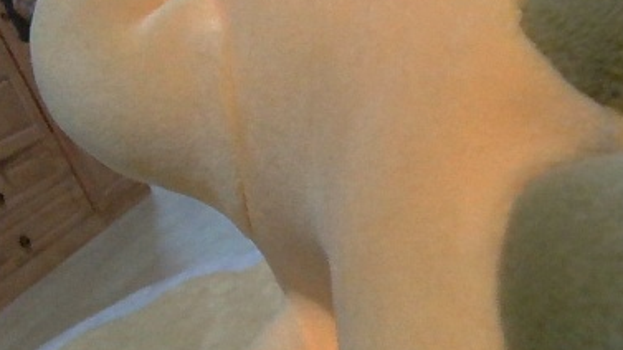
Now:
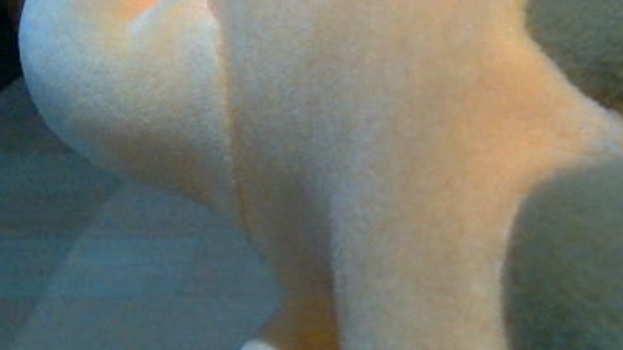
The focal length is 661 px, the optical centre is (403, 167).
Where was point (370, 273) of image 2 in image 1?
moved
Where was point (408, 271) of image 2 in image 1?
moved
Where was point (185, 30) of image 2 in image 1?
moved
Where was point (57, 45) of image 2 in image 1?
moved
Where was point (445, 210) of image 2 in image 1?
moved
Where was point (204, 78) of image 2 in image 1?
moved
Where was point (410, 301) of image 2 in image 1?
moved
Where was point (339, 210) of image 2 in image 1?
moved
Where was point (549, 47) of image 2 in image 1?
moved
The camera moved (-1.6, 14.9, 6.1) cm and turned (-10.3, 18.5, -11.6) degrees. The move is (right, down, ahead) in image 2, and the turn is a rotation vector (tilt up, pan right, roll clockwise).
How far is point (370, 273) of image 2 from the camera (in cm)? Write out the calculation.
Match in image 1: it moved, so can't triangulate
Depth: about 6.5 cm
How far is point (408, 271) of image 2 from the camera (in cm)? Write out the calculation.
Match in image 1: it moved, so can't triangulate
Depth: about 6.1 cm
